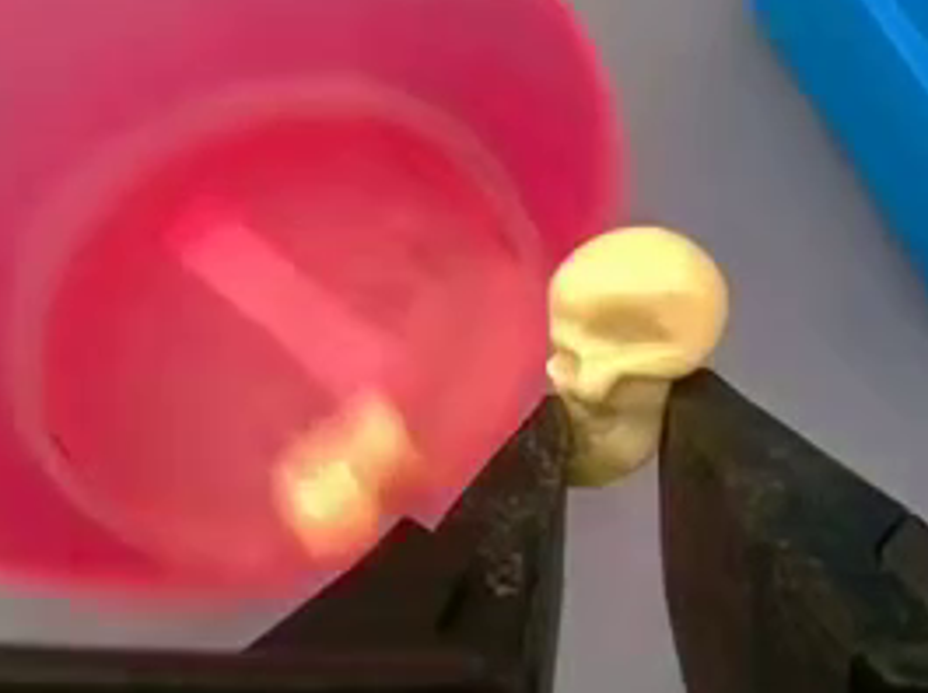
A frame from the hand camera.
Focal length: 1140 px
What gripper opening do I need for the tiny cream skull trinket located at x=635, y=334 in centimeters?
1.5 centimeters
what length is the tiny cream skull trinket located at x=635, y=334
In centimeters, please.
2.1 centimeters
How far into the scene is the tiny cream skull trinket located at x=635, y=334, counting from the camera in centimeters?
10.1 centimeters
